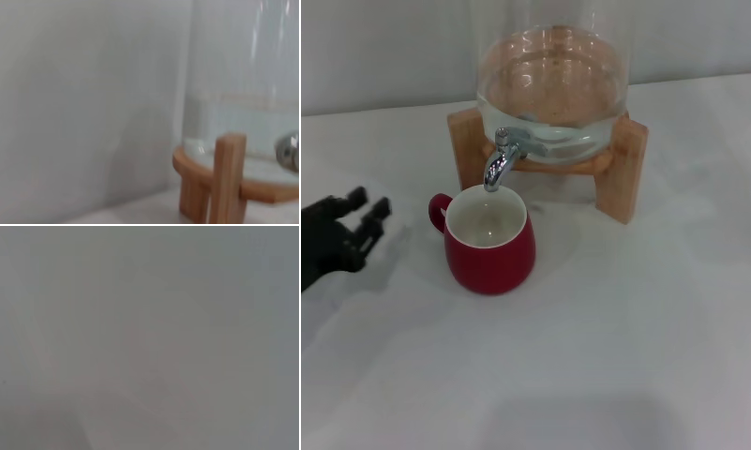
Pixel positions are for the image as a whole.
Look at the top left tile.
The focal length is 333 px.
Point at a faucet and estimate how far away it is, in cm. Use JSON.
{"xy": [291, 152], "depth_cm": 26.0}
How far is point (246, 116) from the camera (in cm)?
28.3
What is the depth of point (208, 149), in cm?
29.8
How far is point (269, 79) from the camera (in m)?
0.291
